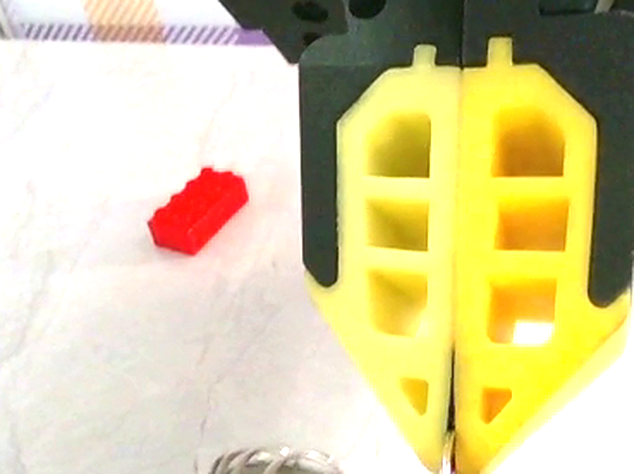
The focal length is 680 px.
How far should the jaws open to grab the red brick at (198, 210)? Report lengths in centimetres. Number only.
3.7

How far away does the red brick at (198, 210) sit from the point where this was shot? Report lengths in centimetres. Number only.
41.9

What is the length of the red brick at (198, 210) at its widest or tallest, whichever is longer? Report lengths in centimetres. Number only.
6.8

